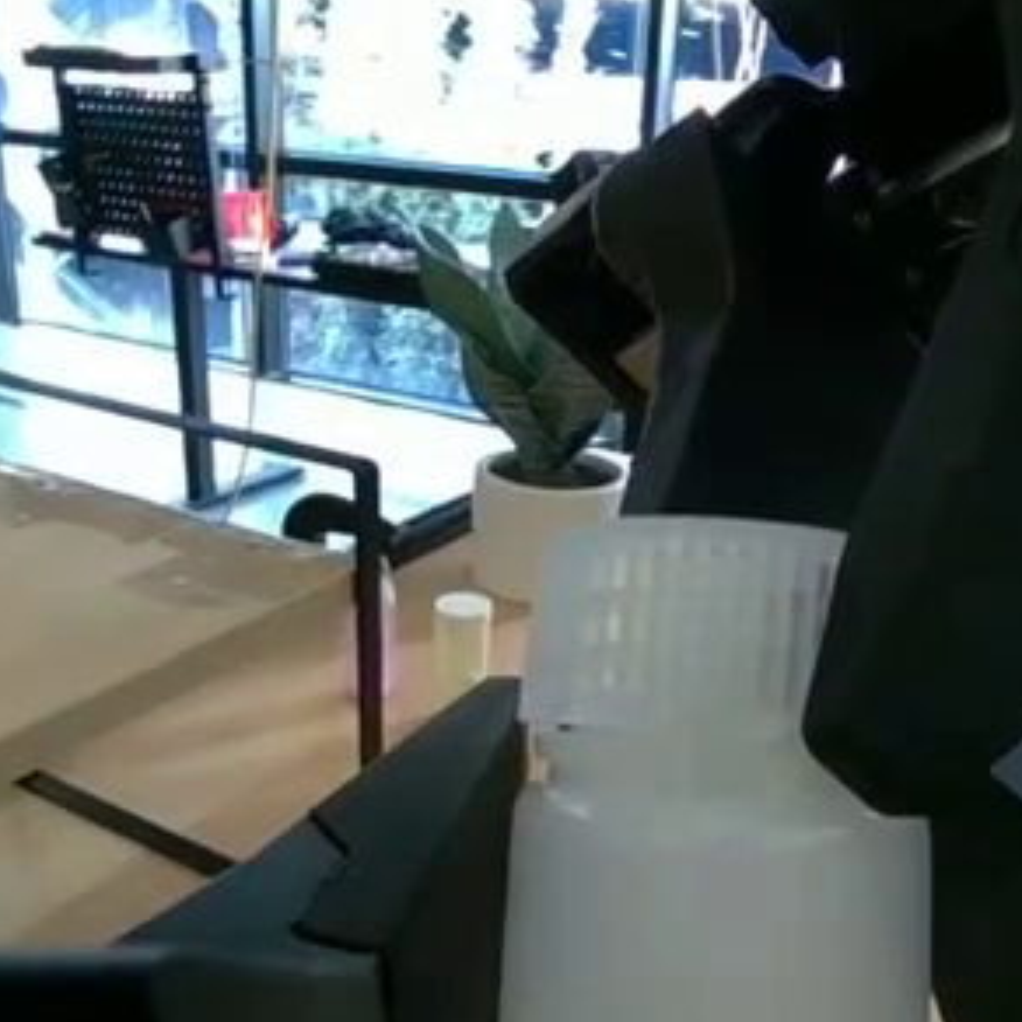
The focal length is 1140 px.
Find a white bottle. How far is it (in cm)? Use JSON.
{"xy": [719, 911], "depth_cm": 7.9}
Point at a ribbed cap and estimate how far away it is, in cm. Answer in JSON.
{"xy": [687, 596], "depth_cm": 8.7}
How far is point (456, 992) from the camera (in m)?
0.081
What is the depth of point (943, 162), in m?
0.143
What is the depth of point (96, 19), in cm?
399.3
